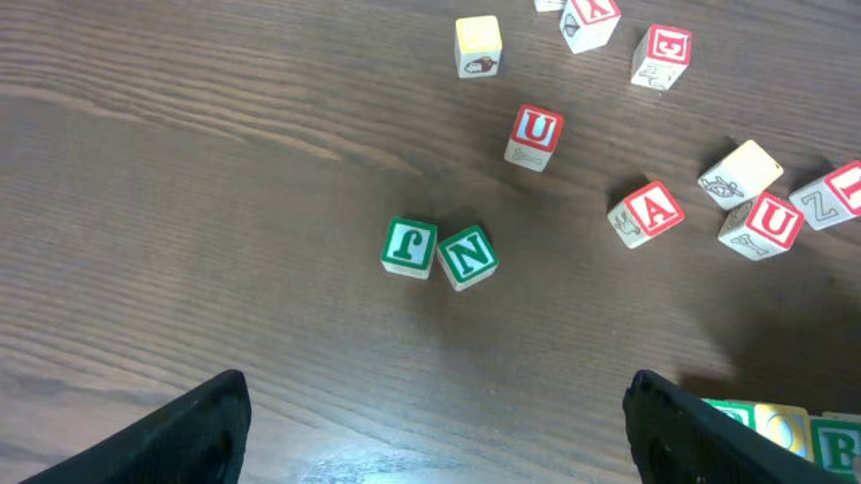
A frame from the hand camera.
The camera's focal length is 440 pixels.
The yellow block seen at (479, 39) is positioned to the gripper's right.
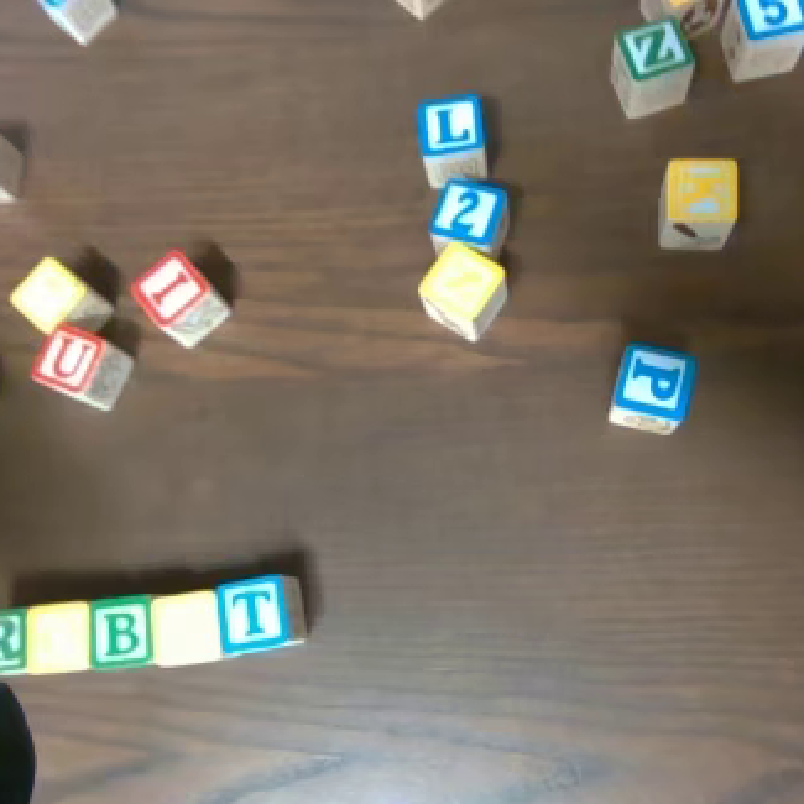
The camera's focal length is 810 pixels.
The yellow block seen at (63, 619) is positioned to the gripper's left.
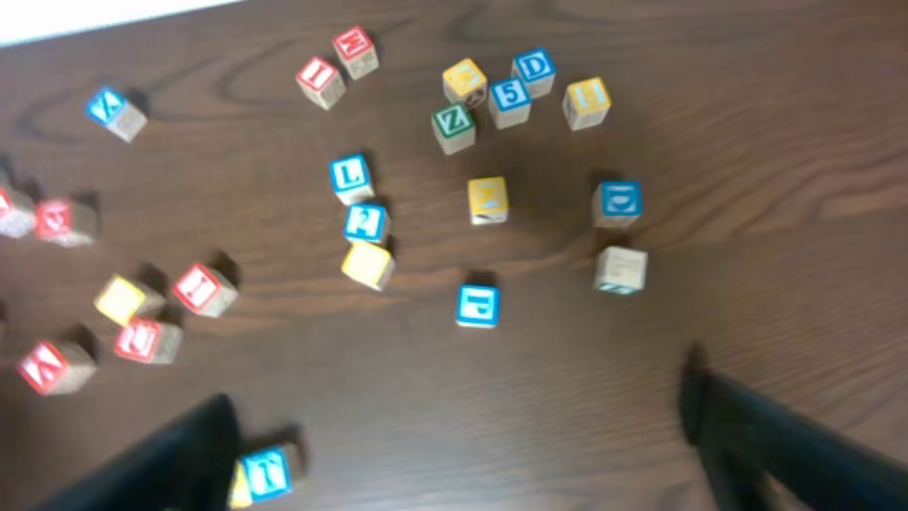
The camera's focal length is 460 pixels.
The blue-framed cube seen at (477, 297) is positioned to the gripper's right.
